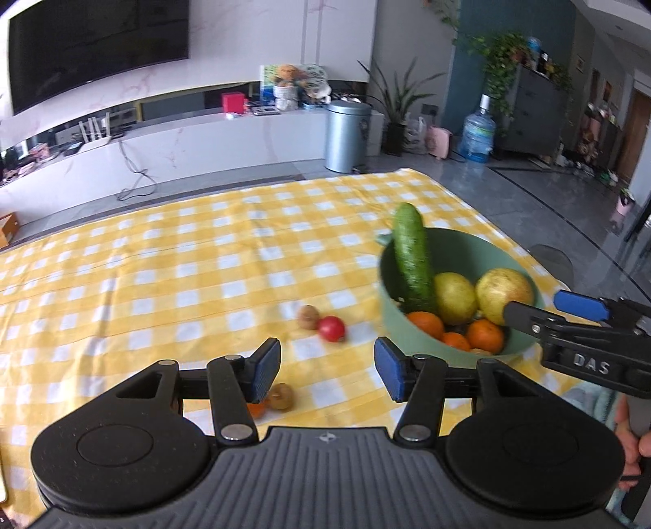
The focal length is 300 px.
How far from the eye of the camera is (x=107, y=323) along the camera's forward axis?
30.9 centimetres

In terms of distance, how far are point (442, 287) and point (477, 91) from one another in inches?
106.22

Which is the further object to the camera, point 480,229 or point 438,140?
point 438,140

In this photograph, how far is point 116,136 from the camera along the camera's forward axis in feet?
4.335

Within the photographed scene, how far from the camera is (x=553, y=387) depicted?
0.277 meters

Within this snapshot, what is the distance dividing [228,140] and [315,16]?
100.2 cm

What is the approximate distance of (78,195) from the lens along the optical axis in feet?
4.201

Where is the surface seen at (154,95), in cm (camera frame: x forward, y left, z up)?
(137.1, 103.4, 105.3)

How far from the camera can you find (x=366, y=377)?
29.4 cm

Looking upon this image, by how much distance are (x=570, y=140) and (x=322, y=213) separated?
4298 mm

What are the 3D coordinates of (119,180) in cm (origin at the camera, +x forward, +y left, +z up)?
(137.2, 117.4, 51.9)

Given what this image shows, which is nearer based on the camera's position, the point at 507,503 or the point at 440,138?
the point at 507,503

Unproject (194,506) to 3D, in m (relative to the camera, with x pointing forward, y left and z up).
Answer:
(0.037, 0.023, -0.040)

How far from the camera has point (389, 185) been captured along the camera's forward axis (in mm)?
641

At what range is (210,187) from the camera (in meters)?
1.481

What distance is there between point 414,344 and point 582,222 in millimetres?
2355

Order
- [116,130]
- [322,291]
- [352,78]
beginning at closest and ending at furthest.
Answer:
[322,291], [116,130], [352,78]

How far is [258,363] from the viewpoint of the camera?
10.8 cm

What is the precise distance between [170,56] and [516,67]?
2643 millimetres

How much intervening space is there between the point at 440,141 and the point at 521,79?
111.8 centimetres

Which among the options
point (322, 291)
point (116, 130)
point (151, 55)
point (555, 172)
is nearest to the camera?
point (322, 291)

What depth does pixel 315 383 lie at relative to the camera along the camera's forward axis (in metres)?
0.286

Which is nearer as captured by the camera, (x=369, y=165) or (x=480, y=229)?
(x=480, y=229)
